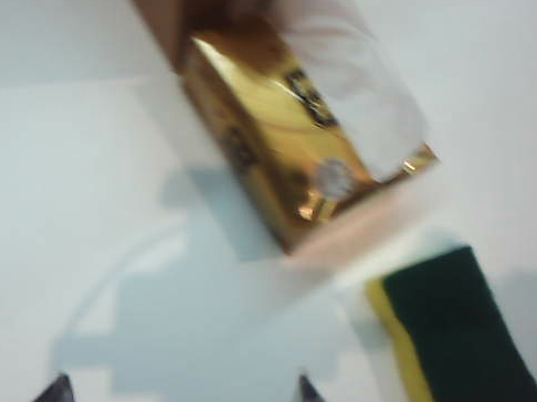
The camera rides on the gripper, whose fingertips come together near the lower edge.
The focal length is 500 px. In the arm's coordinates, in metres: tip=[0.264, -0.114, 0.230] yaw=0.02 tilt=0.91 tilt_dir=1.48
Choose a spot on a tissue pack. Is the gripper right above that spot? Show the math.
Tissue pack: at (294, 159)
Spot straight below the gripper: (158, 401)
Gap right in the picture ≈ 0.066 m
Gap up in the picture ≈ 0.127 m
Picture right, in the arm's axes = (cos(yaw), sin(yaw)) = (cos(0.02), sin(0.02)) = (1.000, 0.020)
Picture up, in the arm's axes = (-sin(yaw), cos(yaw)) = (-0.020, 1.000)
Move = gap right * picture right + gap up * picture up = 0.066 * (1.000, 0.020) + 0.127 * (-0.020, 1.000) = (0.063, 0.128) m
New position = tip + move = (0.264, -0.114) + (0.063, 0.128) = (0.327, 0.014) m
Distance to move = sqrt(0.063^2 + 0.128^2) = 0.143 m
Lined up (within 0.02 m)? 0.143 >= 0.02, so no
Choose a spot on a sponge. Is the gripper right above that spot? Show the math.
Sponge: at (469, 382)
Spot straight below the gripper: (158, 401)
Gap right in the picture ≈ 0.179 m
Gap up in the picture ≈ 0.014 m
Picture right, in the arm's axes = (cos(yaw), sin(yaw)) = (cos(0.02), sin(0.02)) = (1.000, 0.020)
Picture up, in the arm's axes = (-sin(yaw), cos(yaw)) = (-0.020, 1.000)
Move = gap right * picture right + gap up * picture up = 0.179 * (1.000, 0.020) + 0.014 * (-0.020, 1.000) = (0.179, 0.018) m
New position = tip + move = (0.264, -0.114) + (0.179, 0.018) = (0.443, -0.096) m
Distance to move = sqrt(0.179^2 + 0.018^2) = 0.180 m
Lined up (within 0.02 m)? 0.180 >= 0.02, so no
